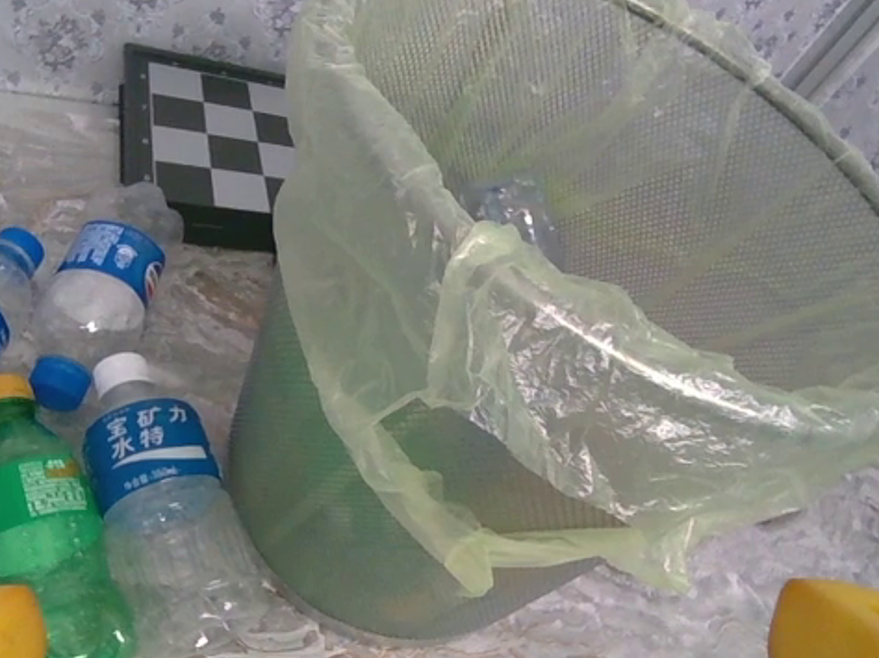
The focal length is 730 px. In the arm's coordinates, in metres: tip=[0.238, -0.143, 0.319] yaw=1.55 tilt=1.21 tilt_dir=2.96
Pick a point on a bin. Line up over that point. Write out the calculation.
Bin: pixel (347, 518)
Spot straight below the gripper: below the picture
Offset right in the picture ≈ 0.050 m
Offset up in the picture ≈ 0.121 m
Picture right, in the arm's axes = (cos(yaw), sin(yaw)) = (cos(1.55), sin(1.55)) = (0.021, 1.000)
Picture up, in the arm's axes = (-sin(yaw), cos(yaw)) = (-1.000, 0.021)
Move = offset right × picture right + offset up × picture up = 0.050 × (0.021, 1.000) + 0.121 × (-1.000, 0.021) = (-0.120, 0.053) m
New position = tip + move = (0.238, -0.143) + (-0.120, 0.053) = (0.118, -0.090) m
Length of the move = √((-0.120)² + 0.053²) = 0.131 m
Lined up before moving (within 0.02 m)? 0.131 ≥ 0.02, so no
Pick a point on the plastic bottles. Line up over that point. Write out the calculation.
Plastic bottles: pixel (152, 462)
Spot straight below the gripper: below the picture
Offset right in the picture ≈ -0.033 m
Offset up in the picture ≈ 0.161 m
Picture right, in the arm's axes = (cos(yaw), sin(yaw)) = (cos(1.55), sin(1.55)) = (0.021, 1.000)
Picture up, in the arm's axes = (-sin(yaw), cos(yaw)) = (-1.000, 0.021)
Move = offset right × picture right + offset up × picture up = -0.033 × (0.021, 1.000) + 0.161 × (-1.000, 0.021) = (-0.162, -0.030) m
New position = tip + move = (0.238, -0.143) + (-0.162, -0.030) = (0.076, -0.173) m
Length of the move = √((-0.162)² + (-0.030)²) = 0.165 m
Lined up before moving (within 0.02 m)? 0.165 ≥ 0.02, so no
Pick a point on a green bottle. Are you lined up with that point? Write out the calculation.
Green bottle: pixel (23, 527)
Spot straight below the gripper: below the picture
Offset right in the picture ≈ -0.079 m
Offset up in the picture ≈ 0.118 m
Picture right, in the arm's axes = (cos(yaw), sin(yaw)) = (cos(1.55), sin(1.55)) = (0.021, 1.000)
Picture up, in the arm's axes = (-sin(yaw), cos(yaw)) = (-1.000, 0.021)
Move = offset right × picture right + offset up × picture up = -0.079 × (0.021, 1.000) + 0.118 × (-1.000, 0.021) = (-0.120, -0.077) m
New position = tip + move = (0.238, -0.143) + (-0.120, -0.077) = (0.118, -0.220) m
Length of the move = √((-0.120)² + (-0.077)²) = 0.143 m
Lined up (within 0.02 m)? 0.143 ≥ 0.02, so no
